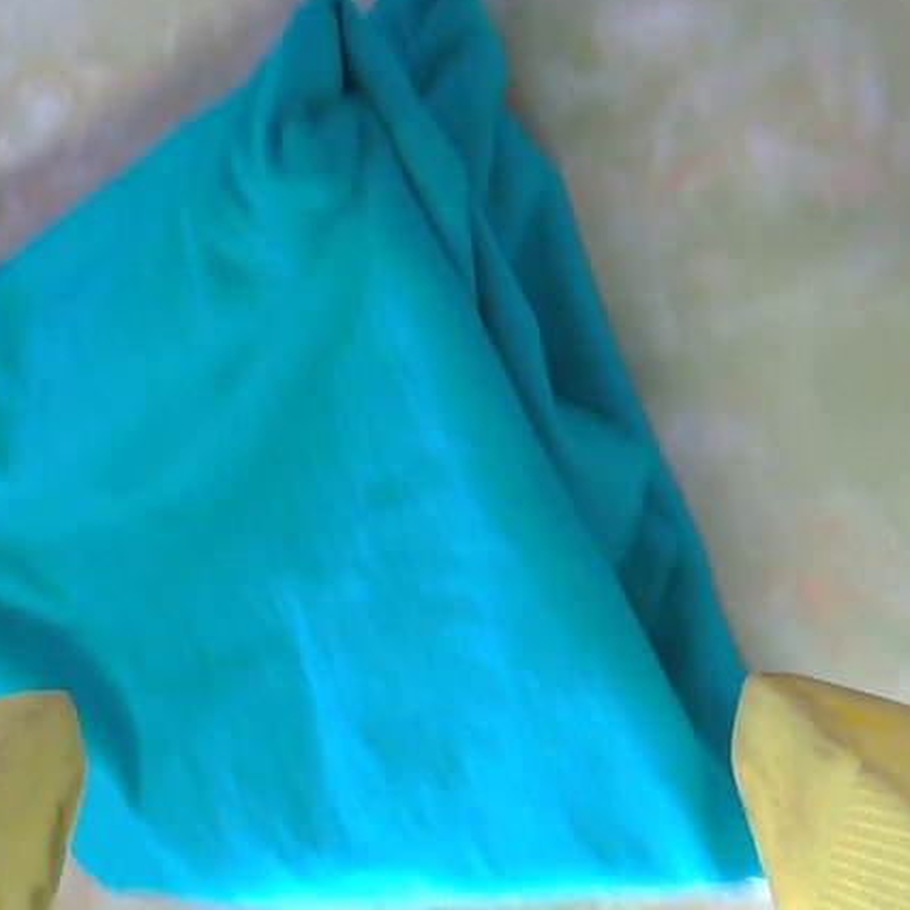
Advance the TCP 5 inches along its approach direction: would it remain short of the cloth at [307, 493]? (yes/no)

No

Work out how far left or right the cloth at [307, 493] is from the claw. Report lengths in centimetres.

Left: 1.8 centimetres

